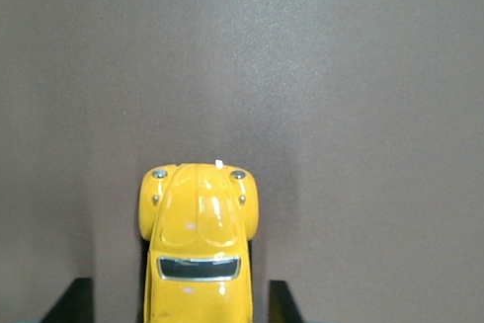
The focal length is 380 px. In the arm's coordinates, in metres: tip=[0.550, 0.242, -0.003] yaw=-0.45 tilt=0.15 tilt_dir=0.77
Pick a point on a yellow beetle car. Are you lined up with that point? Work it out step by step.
Yellow beetle car: pixel (198, 297)
Going straight down, the gripper lands at: (183, 294)
Error right in the picture: about 0.005 m
Error up in the picture: about 0.011 m
Picture right, in the arm's axes = (cos(yaw), sin(yaw)) = (cos(-0.45), sin(-0.45)) = (0.900, -0.435)
Picture up, in the arm's axes = (-sin(yaw), cos(yaw)) = (0.435, 0.900)
Move = error right * picture right + error up * picture up = 0.005 * (0.900, -0.435) + 0.011 * (0.435, 0.900) = (0.009, 0.008) m
Target = tip + move = (0.550, 0.242) + (0.009, 0.008) = (0.559, 0.250) m
Distance to move = sqrt(0.009^2 + 0.008^2) = 0.012 m
Lined up (within 0.02 m)? 0.012 < 0.02, so yes
